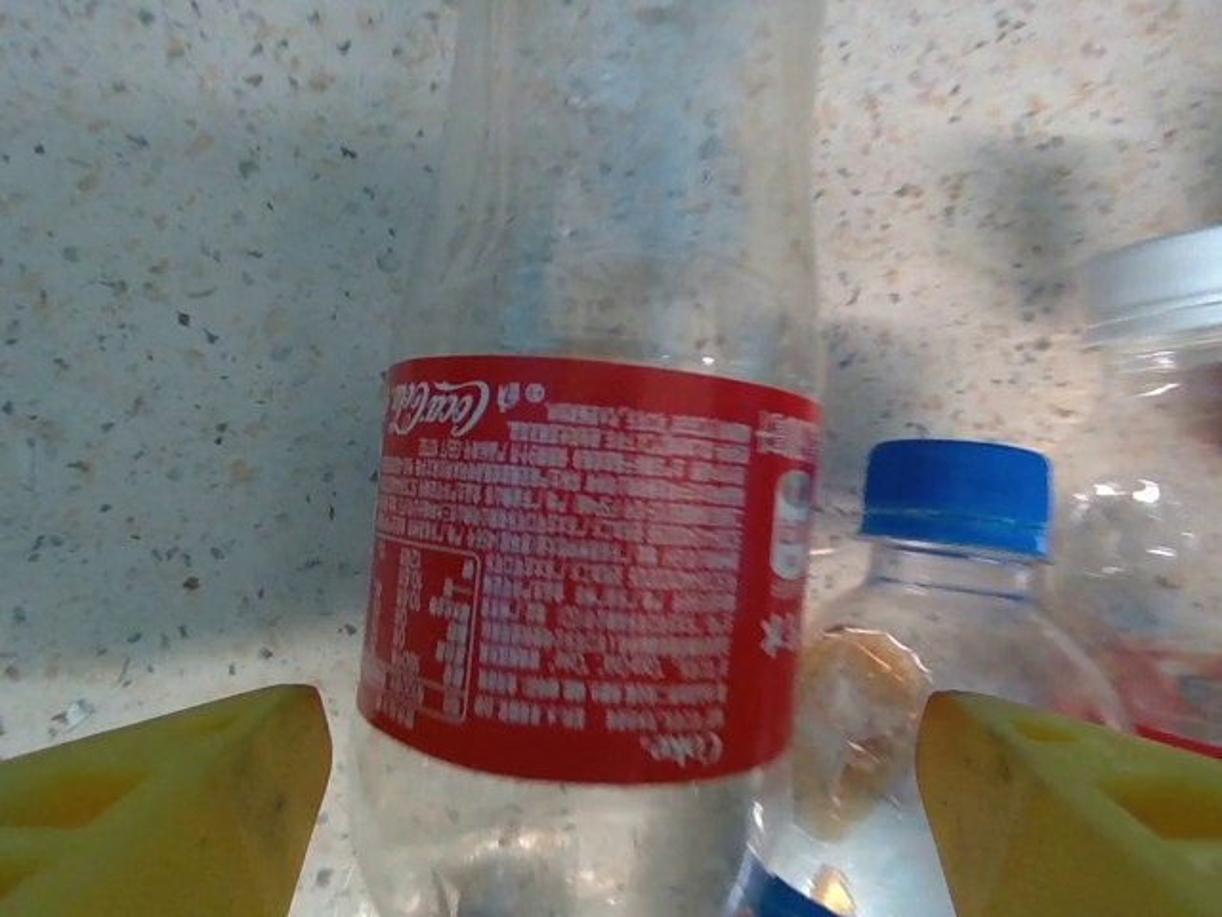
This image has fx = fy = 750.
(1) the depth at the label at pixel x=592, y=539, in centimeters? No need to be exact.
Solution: 8
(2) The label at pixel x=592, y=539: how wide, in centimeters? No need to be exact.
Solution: 5
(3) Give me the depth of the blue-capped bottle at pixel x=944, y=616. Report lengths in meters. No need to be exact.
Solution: 0.16
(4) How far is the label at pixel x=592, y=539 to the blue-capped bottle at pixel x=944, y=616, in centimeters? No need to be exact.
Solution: 11
